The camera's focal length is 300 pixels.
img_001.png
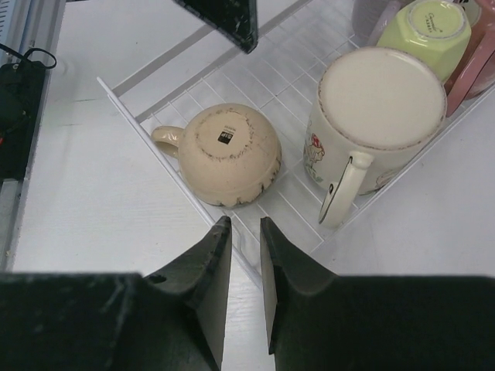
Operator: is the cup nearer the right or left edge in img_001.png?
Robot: Right
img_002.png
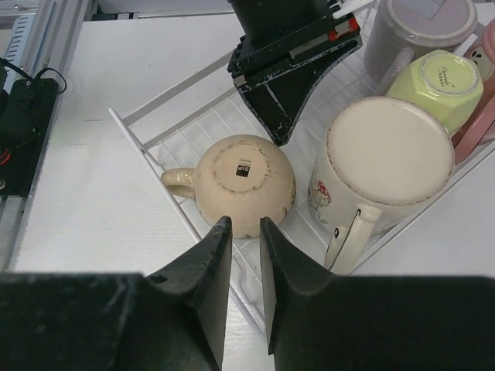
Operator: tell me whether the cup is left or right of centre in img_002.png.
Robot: Right
